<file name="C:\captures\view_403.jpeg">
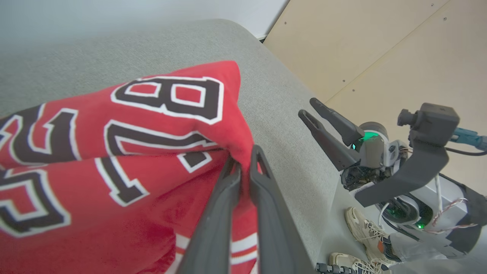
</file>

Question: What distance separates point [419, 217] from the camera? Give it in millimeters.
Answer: 190 mm

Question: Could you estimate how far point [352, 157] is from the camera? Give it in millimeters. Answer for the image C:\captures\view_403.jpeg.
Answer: 206 mm

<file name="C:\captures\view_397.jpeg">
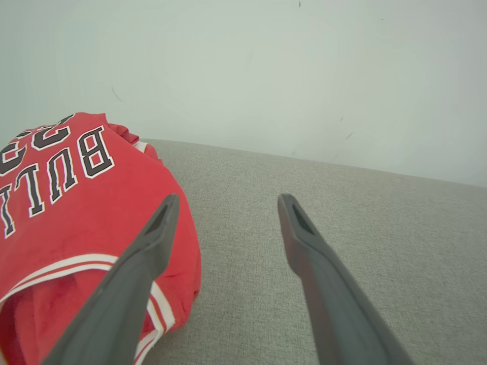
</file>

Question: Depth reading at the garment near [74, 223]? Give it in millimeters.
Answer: 173 mm

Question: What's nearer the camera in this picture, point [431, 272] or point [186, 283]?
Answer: Point [186, 283]

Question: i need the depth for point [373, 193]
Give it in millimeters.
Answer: 361 mm

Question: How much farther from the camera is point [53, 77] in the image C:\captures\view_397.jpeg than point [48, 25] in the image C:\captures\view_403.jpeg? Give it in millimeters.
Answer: 236 mm

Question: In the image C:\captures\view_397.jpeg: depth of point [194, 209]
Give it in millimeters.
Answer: 279 mm

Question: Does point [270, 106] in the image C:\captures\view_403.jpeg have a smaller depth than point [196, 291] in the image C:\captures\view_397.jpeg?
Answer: No

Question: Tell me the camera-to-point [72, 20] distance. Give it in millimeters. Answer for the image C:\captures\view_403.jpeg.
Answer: 330 mm

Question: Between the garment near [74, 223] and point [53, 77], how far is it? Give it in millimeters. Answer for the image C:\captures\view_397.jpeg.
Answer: 572 mm

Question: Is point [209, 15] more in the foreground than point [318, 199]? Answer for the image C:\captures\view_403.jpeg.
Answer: No

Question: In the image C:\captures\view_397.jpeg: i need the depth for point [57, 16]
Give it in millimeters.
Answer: 476 mm

